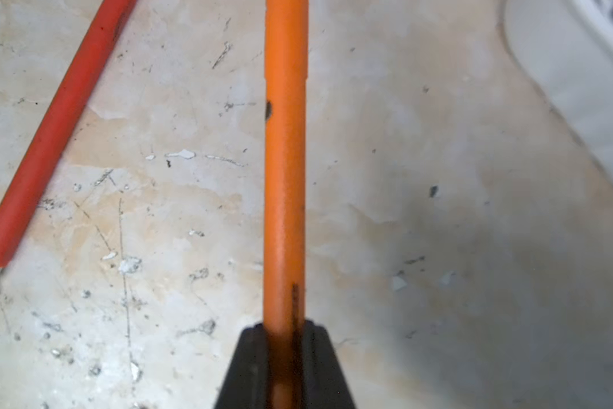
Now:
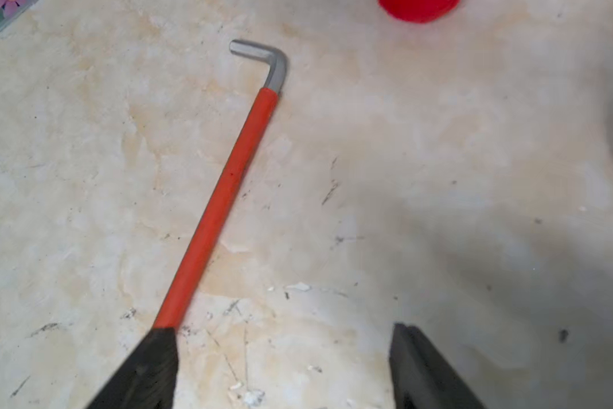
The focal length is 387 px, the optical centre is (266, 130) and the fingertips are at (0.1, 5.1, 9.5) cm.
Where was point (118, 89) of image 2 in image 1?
out of view
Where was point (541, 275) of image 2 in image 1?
[421, 139]
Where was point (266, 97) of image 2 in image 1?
out of view
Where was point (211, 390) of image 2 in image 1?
[80, 262]
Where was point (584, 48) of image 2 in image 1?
out of view
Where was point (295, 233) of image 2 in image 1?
[180, 98]
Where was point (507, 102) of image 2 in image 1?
out of view
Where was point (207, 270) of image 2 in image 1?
[73, 139]
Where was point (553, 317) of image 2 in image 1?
[427, 175]
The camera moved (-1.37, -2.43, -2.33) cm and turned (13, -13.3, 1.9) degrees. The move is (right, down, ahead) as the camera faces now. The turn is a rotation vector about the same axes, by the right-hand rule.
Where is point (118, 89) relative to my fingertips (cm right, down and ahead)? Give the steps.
In image 1: out of view, so can't triangulate
Depth ~ 30.0 cm
Right of the camera ~ -11.5 cm
Down from the camera ~ -3.0 cm
Offset = (right, down, depth) - fingertips = (-11.5, -3.0, 30.0) - (0.1, 5.1, 9.5) = (-11.6, -8.1, 20.5) cm
Between the fingers? no
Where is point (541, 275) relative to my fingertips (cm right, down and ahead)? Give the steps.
In image 1: (421, 139)
Lens distortion: small, but non-square pixels can throw off triangulation
Depth ~ 19.1 cm
Right of the camera ~ 13.6 cm
Down from the camera ~ 6.7 cm
Offset = (right, down, depth) - fingertips = (13.6, 6.7, 19.1) - (0.1, 5.1, 9.5) = (13.5, 1.6, 9.6) cm
Between the fingers? no
